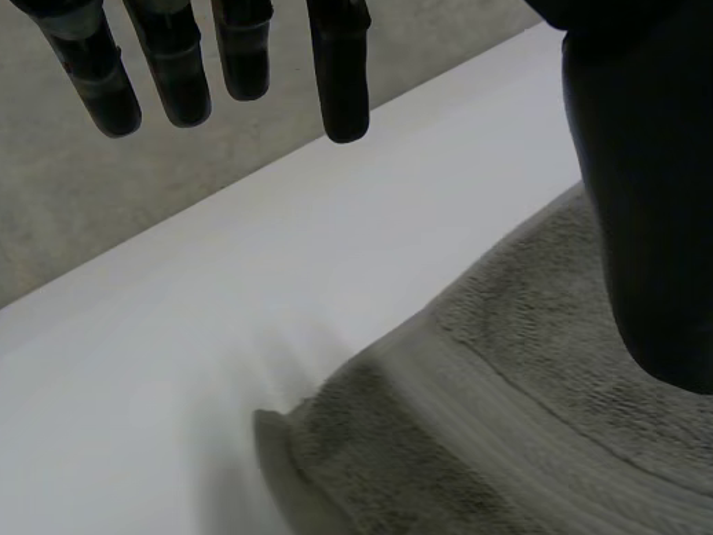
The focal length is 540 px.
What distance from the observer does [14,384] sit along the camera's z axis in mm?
435

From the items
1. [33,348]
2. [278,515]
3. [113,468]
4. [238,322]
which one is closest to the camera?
[278,515]

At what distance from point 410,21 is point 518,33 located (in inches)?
6.72

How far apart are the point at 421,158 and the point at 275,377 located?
27.9cm

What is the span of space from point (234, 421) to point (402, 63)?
22.28 inches

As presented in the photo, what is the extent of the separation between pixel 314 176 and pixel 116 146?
23.4 centimetres

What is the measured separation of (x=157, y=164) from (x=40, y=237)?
156 mm

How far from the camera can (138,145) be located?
0.621 m

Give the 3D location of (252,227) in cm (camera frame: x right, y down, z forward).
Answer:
(-10.1, -3.9, 52.5)

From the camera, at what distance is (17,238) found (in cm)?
60.2

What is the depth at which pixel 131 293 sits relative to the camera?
0.500 metres

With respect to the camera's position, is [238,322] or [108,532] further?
[238,322]

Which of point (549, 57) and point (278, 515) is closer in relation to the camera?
point (278, 515)

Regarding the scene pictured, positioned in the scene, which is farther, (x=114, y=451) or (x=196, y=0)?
(x=196, y=0)

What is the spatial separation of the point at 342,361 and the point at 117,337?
0.739 ft

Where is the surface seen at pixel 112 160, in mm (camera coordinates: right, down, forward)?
(-280, -123, 615)

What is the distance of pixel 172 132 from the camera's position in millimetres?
631

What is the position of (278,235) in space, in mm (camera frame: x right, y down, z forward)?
(-70, -28, 483)

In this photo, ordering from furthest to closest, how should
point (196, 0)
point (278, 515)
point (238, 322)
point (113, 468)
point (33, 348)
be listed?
point (196, 0)
point (33, 348)
point (238, 322)
point (113, 468)
point (278, 515)

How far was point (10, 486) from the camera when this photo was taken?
1.064ft

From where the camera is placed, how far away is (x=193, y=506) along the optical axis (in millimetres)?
257

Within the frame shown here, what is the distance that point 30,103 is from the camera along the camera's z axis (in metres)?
0.565

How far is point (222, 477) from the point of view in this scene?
0.267 m
